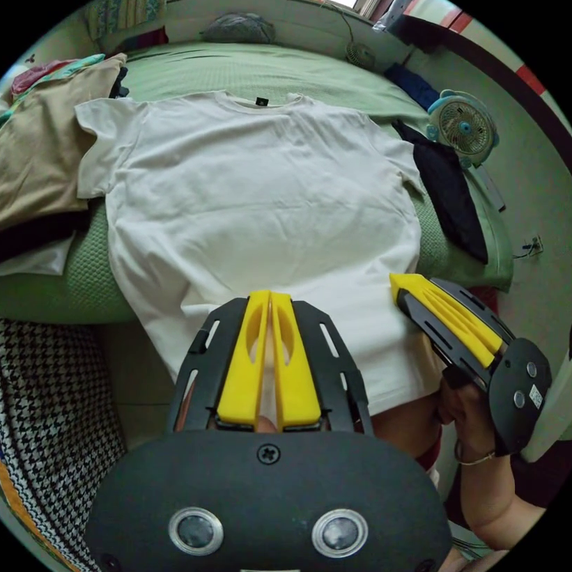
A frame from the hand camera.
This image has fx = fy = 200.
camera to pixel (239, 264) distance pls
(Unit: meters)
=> 0.212 m
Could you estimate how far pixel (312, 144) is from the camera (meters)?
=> 0.271 m
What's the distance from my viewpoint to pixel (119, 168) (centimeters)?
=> 18.4 cm
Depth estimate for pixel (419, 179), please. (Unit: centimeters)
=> 32.8 cm
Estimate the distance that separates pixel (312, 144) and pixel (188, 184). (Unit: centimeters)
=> 20.2 cm
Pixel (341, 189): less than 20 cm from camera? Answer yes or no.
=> no
